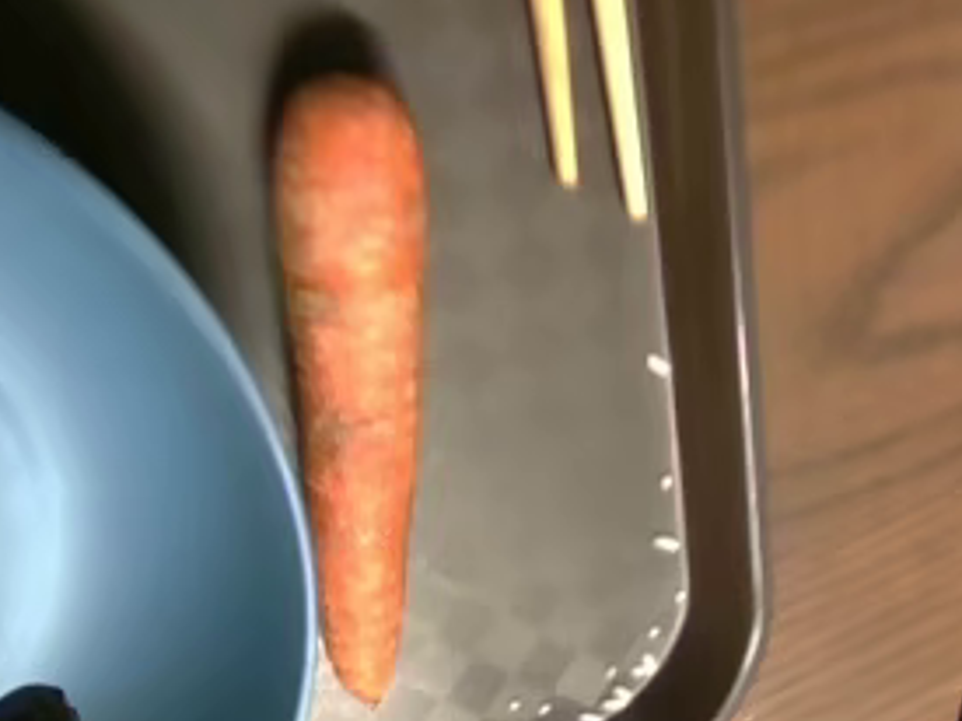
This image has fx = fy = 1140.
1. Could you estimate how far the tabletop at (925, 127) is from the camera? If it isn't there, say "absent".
26.2 centimeters.
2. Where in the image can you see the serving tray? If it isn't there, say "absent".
(561, 551)
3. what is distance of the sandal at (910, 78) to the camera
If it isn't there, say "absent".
absent
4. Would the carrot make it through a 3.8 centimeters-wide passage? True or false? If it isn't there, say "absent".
True.
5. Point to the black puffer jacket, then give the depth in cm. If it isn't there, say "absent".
absent
